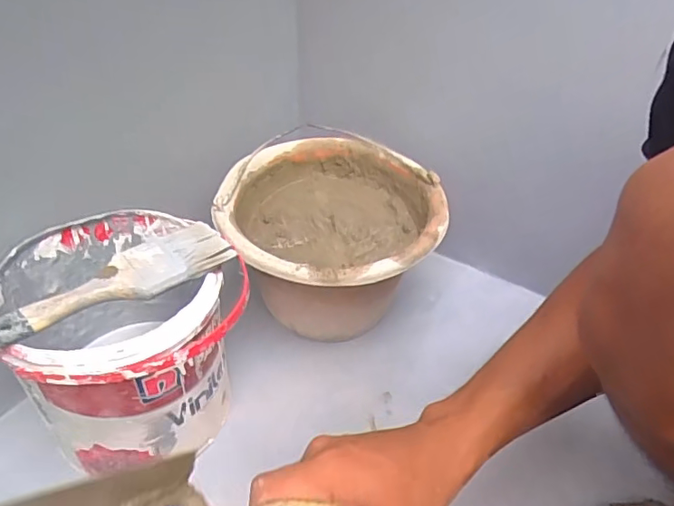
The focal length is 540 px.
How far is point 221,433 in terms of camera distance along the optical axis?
0.54 metres

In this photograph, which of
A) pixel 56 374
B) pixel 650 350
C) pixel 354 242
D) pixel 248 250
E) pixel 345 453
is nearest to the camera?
pixel 650 350

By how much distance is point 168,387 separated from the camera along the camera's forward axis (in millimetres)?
443

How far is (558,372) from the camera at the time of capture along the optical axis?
0.37 m

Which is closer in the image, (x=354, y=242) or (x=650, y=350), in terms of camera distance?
(x=650, y=350)

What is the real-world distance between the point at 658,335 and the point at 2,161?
0.59m

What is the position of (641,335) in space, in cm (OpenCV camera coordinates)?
(10.6, 2.8, 18.7)

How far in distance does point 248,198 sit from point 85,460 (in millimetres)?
325

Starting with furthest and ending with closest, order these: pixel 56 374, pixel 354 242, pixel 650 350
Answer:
pixel 354 242 > pixel 56 374 > pixel 650 350

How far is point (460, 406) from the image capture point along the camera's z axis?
1.215ft

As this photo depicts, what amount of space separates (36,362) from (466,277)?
520 millimetres

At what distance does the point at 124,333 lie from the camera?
0.60 meters

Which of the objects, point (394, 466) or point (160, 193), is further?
point (160, 193)

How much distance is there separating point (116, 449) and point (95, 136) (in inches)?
12.10

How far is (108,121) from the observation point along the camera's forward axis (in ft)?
1.74

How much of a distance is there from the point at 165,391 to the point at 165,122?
0.901 ft

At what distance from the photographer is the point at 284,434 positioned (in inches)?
22.10

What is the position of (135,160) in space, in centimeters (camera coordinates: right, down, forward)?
(-22.5, -10.4, 59.6)

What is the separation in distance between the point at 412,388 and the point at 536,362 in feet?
0.81

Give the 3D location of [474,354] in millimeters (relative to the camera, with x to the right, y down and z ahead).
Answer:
(165, 122, 648)

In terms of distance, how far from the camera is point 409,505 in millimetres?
323

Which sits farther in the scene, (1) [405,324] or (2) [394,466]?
(1) [405,324]

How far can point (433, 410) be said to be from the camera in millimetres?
383
